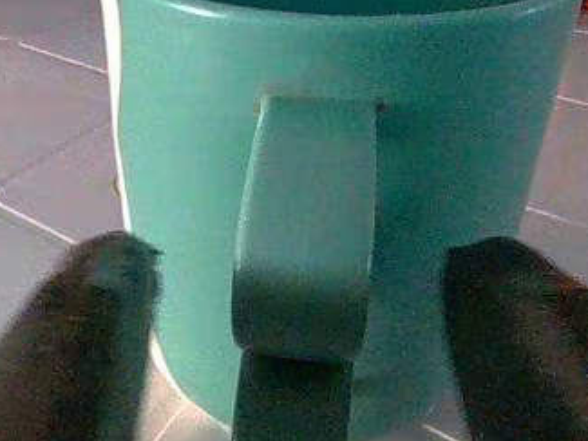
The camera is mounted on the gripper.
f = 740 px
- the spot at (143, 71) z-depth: 11.1 cm
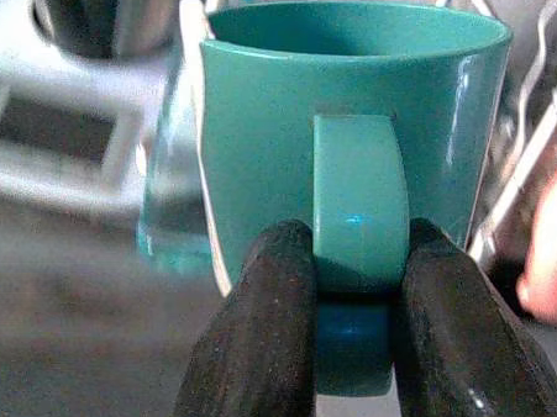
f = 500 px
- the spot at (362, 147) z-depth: 8.6 cm
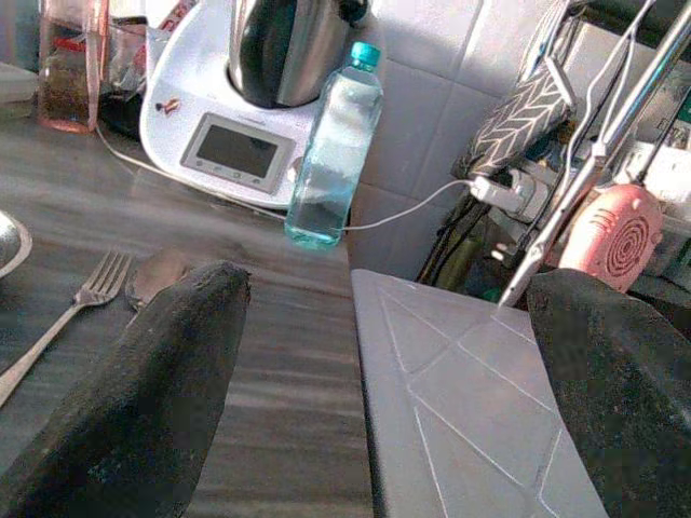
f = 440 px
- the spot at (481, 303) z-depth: 52.9 cm
